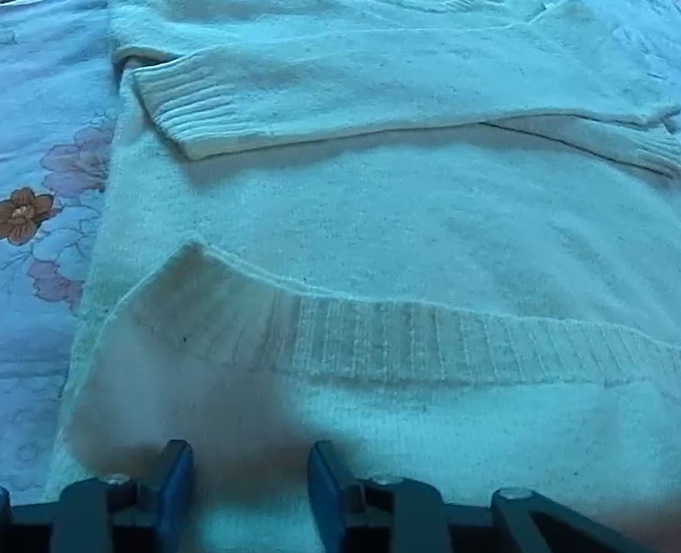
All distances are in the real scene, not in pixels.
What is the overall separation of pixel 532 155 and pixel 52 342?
0.253 meters

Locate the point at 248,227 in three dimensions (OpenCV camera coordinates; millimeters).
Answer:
(-35, -19, 223)

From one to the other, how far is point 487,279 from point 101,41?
0.896 ft

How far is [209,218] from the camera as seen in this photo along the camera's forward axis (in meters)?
0.224

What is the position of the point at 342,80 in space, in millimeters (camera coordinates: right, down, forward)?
(3, -103, 297)

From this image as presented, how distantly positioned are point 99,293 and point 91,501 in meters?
0.113

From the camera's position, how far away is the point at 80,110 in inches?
10.72

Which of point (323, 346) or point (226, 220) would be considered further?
point (226, 220)

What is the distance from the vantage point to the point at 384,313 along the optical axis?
7.88 inches

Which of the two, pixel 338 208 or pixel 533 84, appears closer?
pixel 338 208

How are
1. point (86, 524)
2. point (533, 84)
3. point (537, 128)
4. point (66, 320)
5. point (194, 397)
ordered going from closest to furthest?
point (86, 524)
point (194, 397)
point (66, 320)
point (537, 128)
point (533, 84)

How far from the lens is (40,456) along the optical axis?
149 millimetres

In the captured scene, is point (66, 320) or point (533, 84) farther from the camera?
point (533, 84)

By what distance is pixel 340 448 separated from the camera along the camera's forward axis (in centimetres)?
15.6

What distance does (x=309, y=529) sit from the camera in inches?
5.46

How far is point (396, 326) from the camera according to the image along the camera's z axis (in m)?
0.198

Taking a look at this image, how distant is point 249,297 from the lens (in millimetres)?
182

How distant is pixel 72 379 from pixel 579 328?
18.3 centimetres

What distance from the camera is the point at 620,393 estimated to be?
190 millimetres

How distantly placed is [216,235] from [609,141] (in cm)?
24.6

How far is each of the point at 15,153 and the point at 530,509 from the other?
10.13 inches

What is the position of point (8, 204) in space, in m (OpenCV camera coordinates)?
(-0.137, -0.032, 0.216)

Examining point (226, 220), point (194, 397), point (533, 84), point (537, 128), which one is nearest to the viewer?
point (194, 397)
